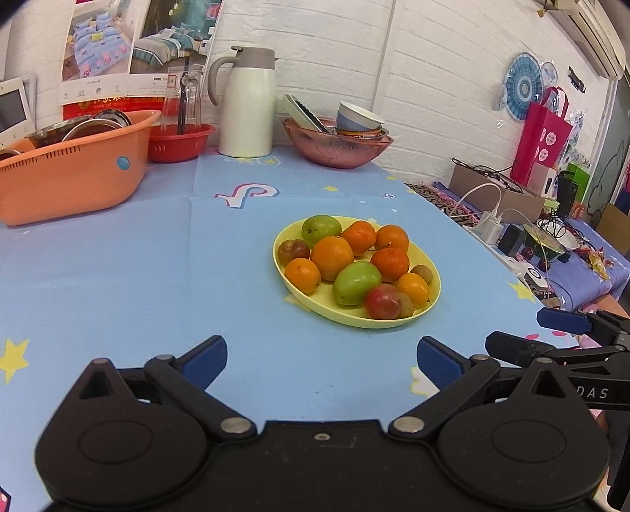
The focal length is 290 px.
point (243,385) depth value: 0.19 meters
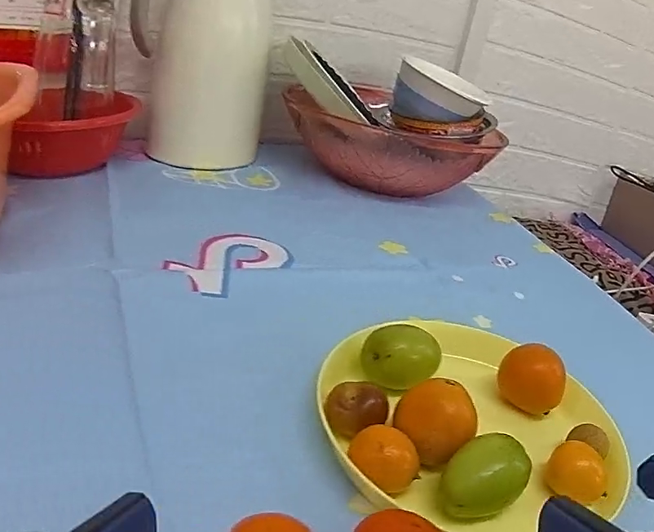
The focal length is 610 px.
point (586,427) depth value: 0.31 meters
